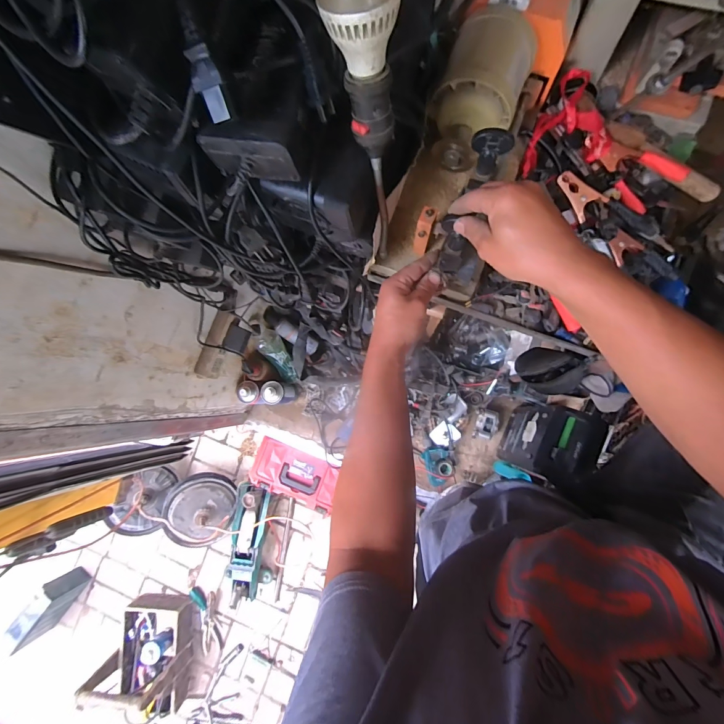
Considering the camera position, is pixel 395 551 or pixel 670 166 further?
pixel 670 166

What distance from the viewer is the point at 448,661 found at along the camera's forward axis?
0.792 feet

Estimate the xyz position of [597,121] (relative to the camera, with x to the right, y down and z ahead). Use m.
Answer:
(0.335, -0.341, 0.491)

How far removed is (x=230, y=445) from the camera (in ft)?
4.648

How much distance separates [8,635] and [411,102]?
2.048 meters

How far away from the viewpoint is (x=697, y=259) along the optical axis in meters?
0.989

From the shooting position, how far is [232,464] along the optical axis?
1407mm

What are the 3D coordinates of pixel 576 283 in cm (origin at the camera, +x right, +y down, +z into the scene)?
(17.2, -6.3, 27.8)

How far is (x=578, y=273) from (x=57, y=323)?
58.7 cm

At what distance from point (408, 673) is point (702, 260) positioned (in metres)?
1.307

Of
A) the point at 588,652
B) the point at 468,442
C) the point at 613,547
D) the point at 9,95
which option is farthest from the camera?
the point at 468,442

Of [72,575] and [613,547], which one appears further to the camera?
[72,575]

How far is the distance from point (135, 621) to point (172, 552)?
0.246 meters

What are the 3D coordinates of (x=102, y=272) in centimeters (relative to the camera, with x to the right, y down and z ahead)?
(-35.4, -12.1, 47.1)

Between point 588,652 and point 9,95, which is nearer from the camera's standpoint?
point 588,652

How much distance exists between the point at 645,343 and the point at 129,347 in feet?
2.194

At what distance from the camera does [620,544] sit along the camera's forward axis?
335 mm

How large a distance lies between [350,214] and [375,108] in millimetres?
94

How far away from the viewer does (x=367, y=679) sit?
22.4 cm

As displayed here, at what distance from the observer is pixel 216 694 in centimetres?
130.1

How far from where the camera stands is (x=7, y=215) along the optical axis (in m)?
0.358

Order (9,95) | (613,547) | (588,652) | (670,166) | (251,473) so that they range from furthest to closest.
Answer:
1. (251,473)
2. (670,166)
3. (613,547)
4. (9,95)
5. (588,652)

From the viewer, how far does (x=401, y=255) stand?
51.8 centimetres
